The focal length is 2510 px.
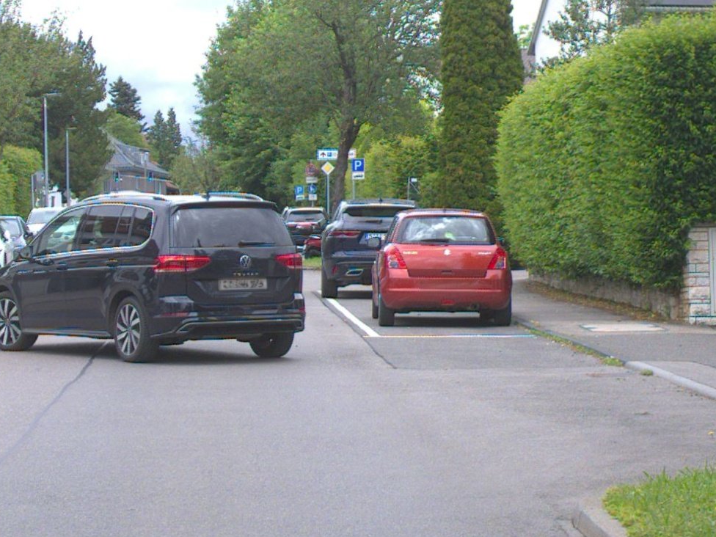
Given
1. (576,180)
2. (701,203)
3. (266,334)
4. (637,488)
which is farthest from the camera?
(576,180)

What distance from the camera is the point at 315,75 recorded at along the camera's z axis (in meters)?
62.1

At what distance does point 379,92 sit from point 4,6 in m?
9.82

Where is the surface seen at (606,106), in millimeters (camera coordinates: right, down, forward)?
(3315, -2148, 33630)

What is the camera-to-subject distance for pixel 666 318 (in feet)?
105

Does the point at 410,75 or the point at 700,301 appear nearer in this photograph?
the point at 700,301

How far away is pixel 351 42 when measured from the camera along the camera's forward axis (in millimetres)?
61933

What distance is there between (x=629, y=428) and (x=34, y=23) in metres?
48.8

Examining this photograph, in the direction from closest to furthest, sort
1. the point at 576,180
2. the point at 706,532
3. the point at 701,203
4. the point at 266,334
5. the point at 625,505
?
the point at 706,532 < the point at 625,505 < the point at 266,334 < the point at 701,203 < the point at 576,180

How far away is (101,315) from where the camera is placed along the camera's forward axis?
1015 inches

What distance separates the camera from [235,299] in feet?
78.6

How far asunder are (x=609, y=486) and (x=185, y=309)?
10.9 m

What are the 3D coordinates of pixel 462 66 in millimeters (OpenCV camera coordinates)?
(2724, -5234, 65529)

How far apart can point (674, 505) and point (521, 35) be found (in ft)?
160

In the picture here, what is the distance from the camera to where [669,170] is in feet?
101

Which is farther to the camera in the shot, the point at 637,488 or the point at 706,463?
the point at 706,463

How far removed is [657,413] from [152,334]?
7448 mm

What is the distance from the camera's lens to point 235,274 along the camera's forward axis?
78.4 ft

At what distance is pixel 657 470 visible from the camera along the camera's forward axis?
14.5m

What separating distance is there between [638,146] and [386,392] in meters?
12.3

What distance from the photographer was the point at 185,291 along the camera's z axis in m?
24.0

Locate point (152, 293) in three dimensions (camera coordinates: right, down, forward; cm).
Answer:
(-203, 25, 2474)

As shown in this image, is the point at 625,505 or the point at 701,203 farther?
the point at 701,203
